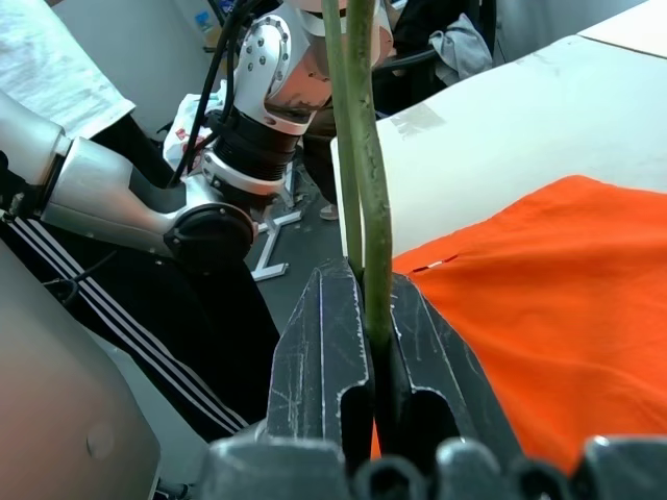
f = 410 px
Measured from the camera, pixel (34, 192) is 0.273 m away.
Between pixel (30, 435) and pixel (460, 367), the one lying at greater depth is pixel (30, 435).
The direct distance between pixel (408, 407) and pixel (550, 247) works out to 0.263 m.
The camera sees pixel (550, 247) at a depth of 0.281 m.
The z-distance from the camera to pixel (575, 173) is 0.366 m.
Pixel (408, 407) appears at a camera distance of 0.061 m.
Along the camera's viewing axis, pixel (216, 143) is 0.301 m out.
